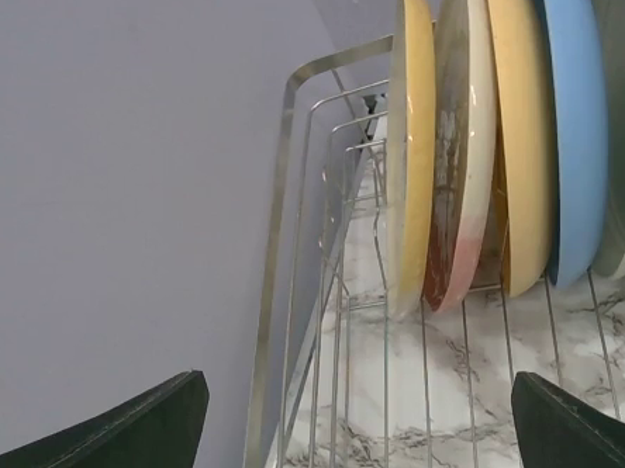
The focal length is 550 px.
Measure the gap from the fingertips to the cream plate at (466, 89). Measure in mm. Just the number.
178
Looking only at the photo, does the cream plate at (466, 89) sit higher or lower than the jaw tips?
higher
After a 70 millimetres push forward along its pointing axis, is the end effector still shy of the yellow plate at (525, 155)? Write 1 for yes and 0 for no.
1
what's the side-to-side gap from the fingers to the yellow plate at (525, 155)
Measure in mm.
right by 75
